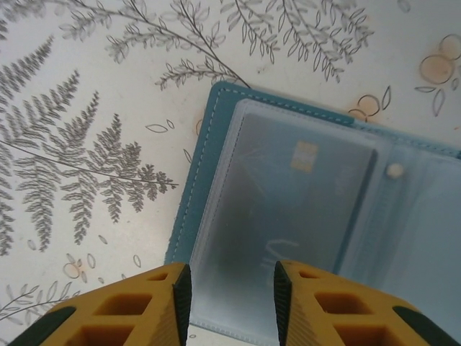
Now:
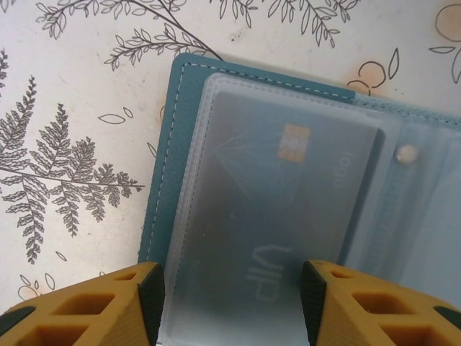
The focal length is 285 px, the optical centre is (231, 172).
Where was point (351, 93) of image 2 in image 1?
[351, 119]
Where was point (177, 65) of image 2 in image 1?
[214, 90]
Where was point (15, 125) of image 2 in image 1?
[78, 128]
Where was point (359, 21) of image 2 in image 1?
[360, 64]
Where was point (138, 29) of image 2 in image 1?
[184, 59]
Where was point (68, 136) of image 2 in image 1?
[119, 140]
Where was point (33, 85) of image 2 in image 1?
[96, 98]
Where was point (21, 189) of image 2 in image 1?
[77, 181]
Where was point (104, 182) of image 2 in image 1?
[145, 179]
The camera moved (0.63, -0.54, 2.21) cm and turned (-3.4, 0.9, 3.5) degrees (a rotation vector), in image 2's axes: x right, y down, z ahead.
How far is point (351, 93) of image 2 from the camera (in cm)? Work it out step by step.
In image 1: (351, 119)
Lens distortion: small
Without the rotation = (351, 119) rotated by (3.4, -0.9, -3.5) degrees = (343, 95)
Disparity in x = 343 - 351 = -8 px, too small to triangulate
Depth ≈ 9.1 cm
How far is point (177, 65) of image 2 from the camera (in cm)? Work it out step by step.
In image 1: (214, 90)
Lens distortion: small
Without the rotation = (214, 90) rotated by (3.4, -0.9, -3.5) degrees = (204, 73)
Disparity in x = 204 - 177 = 27 px
Pixels from centre = 204 - 231 = -27 px
Depth = (focal length * move right - pixels from centre * move ahead) / disparity = (285 * 0.63 - (-27) * 2.21) / 27 = (179.55 - (-59.67)) / 27 = 239.22 / 27 = 8.9 cm
